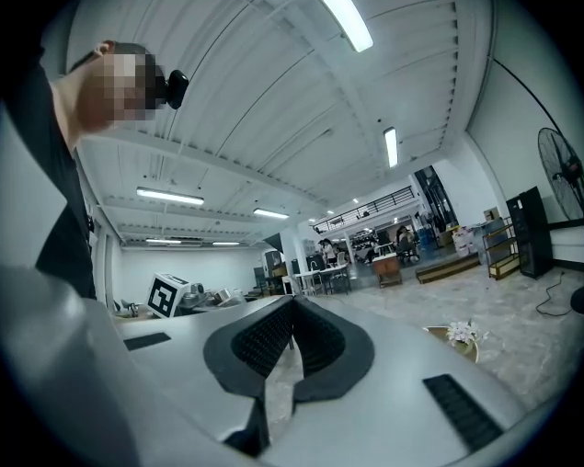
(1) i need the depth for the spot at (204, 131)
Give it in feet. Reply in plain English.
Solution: From the viewpoint of this photo, the spot at (204, 131) is 4.6 feet away.
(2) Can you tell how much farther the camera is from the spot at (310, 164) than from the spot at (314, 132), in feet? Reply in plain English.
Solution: From the camera, the spot at (310, 164) is more distant than the spot at (314, 132) by 2.4 feet.
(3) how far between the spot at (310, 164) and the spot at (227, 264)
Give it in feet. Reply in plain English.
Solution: From the spot at (310, 164) to the spot at (227, 264) it is 15.6 feet.
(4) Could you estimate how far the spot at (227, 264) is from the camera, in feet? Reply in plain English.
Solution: The z-distance from the camera to the spot at (227, 264) is 17.2 feet.
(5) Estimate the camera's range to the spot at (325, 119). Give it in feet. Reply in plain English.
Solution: As far as I can tell, the spot at (325, 119) is 5.2 feet from the camera.
